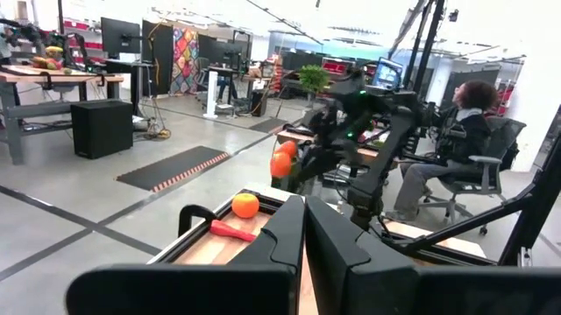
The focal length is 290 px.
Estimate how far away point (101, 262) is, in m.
1.717
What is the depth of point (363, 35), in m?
5.100
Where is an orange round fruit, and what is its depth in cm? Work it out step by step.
Position in the image: (244, 201)
Edges: (231, 206), (259, 206)
Apparent span = 259 - 231 = 28 px
Actual span ≈ 7.7 cm
Depth = focal length × actual span / apparent span = 290 × 7.7 / 28 = 79.8 cm
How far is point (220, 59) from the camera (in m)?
5.794
